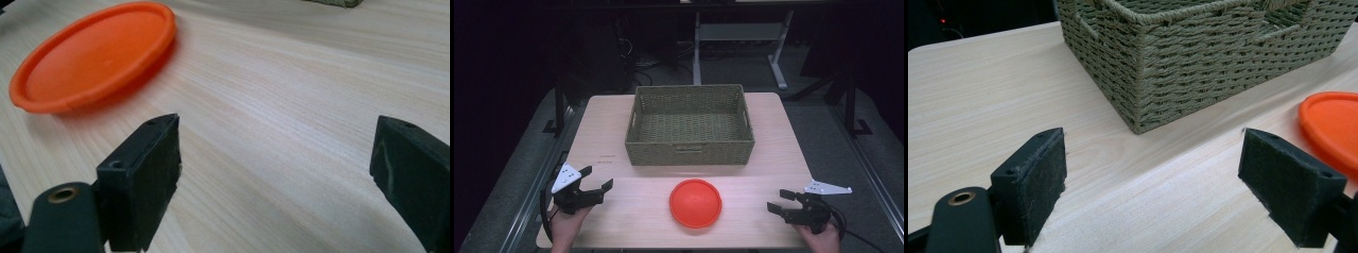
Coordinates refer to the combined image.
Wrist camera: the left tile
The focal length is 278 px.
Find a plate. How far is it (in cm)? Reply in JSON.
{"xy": [96, 55], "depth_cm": 26.7}
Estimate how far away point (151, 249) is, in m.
0.137
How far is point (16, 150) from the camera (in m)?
0.226
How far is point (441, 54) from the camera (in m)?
0.152
